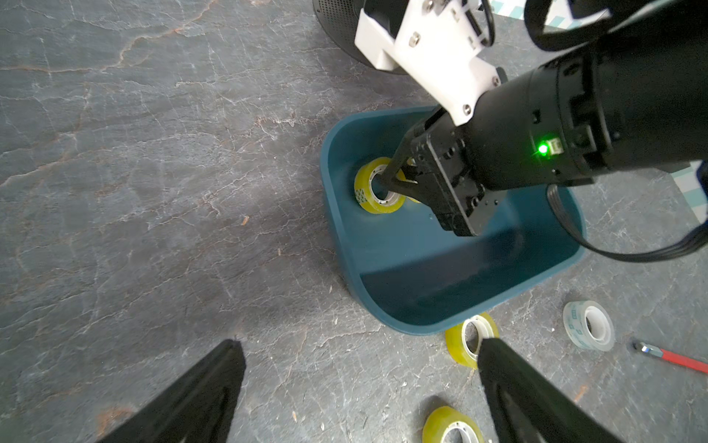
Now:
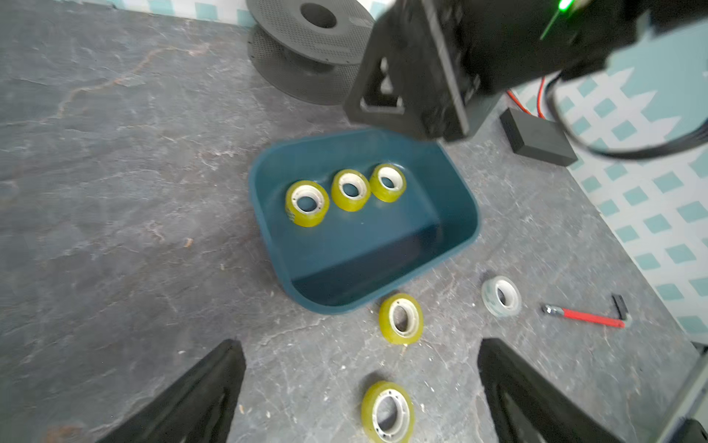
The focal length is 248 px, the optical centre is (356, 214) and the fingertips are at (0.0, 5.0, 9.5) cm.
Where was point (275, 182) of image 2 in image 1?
[344, 159]
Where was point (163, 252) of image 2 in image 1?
[220, 229]
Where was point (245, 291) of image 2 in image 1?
[302, 282]
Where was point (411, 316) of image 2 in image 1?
[483, 335]
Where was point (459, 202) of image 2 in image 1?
[551, 212]
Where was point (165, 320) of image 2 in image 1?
[219, 306]
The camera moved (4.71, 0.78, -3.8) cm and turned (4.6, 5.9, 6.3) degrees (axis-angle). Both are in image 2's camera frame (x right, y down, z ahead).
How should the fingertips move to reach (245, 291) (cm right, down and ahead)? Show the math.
Same point in image 1: (302, 282)
Lens distortion: small
With the camera's turn undone = (302, 282) rotated by (-4.6, -5.9, -6.3) degrees = (282, 313)
Shift in x = 282 - 245 = 37 px
Pixels from centre = 282 - 356 = -74 px
Depth = (focal length * move right - pixels from centre * move ahead) / shift = (248 * 4.71 - (-74) * (-3.8)) / 37 = (1168.08 - 281.2) / 37 = 886.88 / 37 = 24.0 cm
Right of the camera ~ -10.8 cm
Down from the camera ~ 7.0 cm
Offset = (right, down, depth) - fingertips = (-10.8, 7.0, 24.0) - (0.0, 5.0, 9.5) = (-10.8, 2.0, 14.5) cm
Between the fingers? no
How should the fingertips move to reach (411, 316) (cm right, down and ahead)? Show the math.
Same point in image 1: (483, 335)
Lens distortion: small
With the camera's turn undone = (483, 335) rotated by (-4.6, -5.9, -6.3) degrees = (470, 340)
Shift in x = 470 - 411 = 59 px
Pixels from centre = 470 - 356 = 114 px
Depth = (focal length * move right - pixels from centre * move ahead) / shift = (248 * 4.71 - 114 * (-3.8)) / 59 = (1168.08 - (-433.2)) / 59 = 1601.28 / 59 = 27.1 cm
Right of the camera ~ 6.0 cm
Down from the camera ~ 10.5 cm
Offset = (right, down, depth) - fingertips = (6.0, 10.5, 27.1) - (0.0, 5.0, 9.5) = (6.0, 5.5, 17.6) cm
Between the fingers? no
